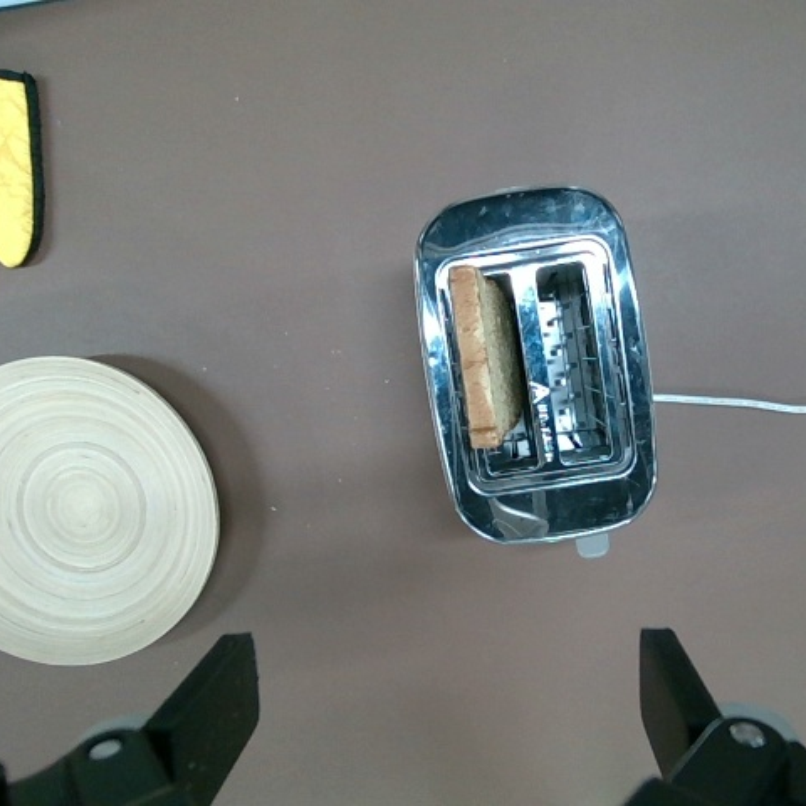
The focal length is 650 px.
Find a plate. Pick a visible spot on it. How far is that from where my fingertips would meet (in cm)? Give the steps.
Where the fingertips would meet: pixel (450, 642), depth: about 16.4 cm
Plate: pixel (88, 512), depth: about 63.8 cm
Ahead = object depth - fingertip depth = 63.8 - 16.4 = 47.4 cm
Right of the fingertips: about -39.0 cm
Down from the fingertips: about 4.7 cm
Distance = sqrt(ahead^2 + right^2 + down^2) = sqrt(47.4^2 + (-39.0)^2 + 4.7^2) = 61.6 cm
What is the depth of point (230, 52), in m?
0.614
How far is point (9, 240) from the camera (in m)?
0.619
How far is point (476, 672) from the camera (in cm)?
65.9
